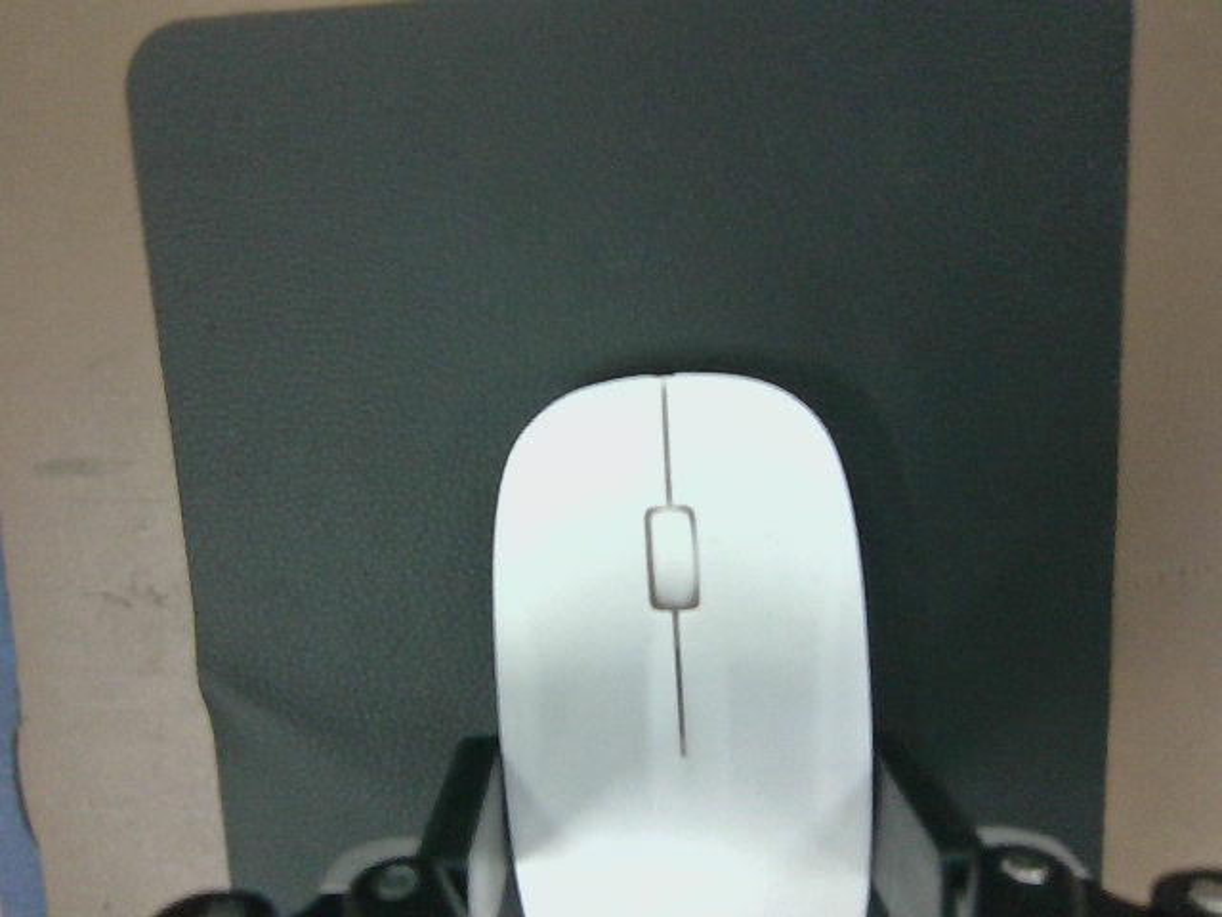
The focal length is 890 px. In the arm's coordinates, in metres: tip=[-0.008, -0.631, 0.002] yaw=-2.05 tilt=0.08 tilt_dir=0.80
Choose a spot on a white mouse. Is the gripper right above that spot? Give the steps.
White mouse: at (684, 660)
Where the gripper would land: (680, 778)
Offset right in the picture ≈ 0.001 m
Offset up in the picture ≈ 0.029 m
Picture right, in the arm's axes = (cos(yaw), sin(yaw)) = (cos(-2.05), sin(-2.05)) = (-0.461, -0.887)
Picture up, in the arm's axes = (-sin(yaw), cos(yaw)) = (0.887, -0.461)
Move = offset right × picture right + offset up × picture up = 0.001 × (-0.461, -0.887) + 0.029 × (0.887, -0.461) = (0.025, -0.014) m
Target = tip + move = (-0.008, -0.631) + (0.025, -0.014) = (0.017, -0.645) m
Distance to move = √(0.025² + (-0.014)²) = 0.029 m
Lined up (within 0.02 m)? 0.029 ≥ 0.02, so no
